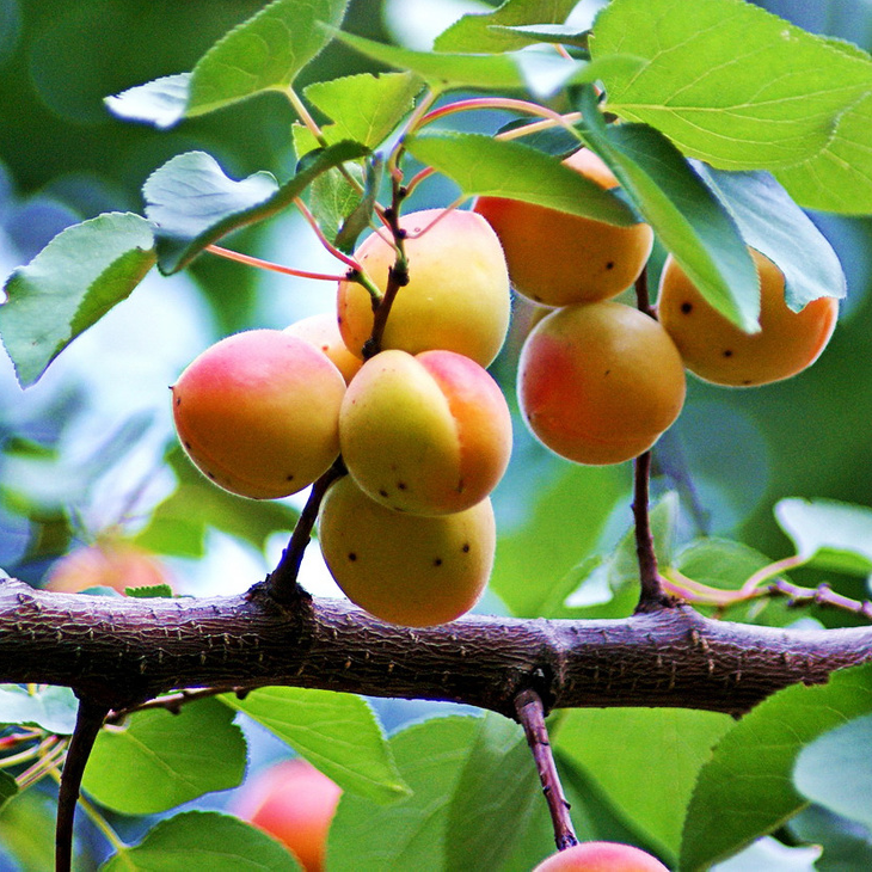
**Question:** What's the depth to the spot at pixel column 452, row 593 in cm?
**Answer:** 44.7 centimetres

**Question:** What's the distance to the cluster of apricot at column 448, row 391 from the camera position in cm?
**Answer:** 42.7 centimetres

**Question:** Between the spot at pixel column 734, row 34 and the spot at pixel column 633, row 375, what's closest to the camera?
**Answer:** the spot at pixel column 734, row 34

**Question:** Tell me the distance between the camera and the spot at pixel column 695, row 98. I need it in cm.
**Answer:** 40.9 centimetres

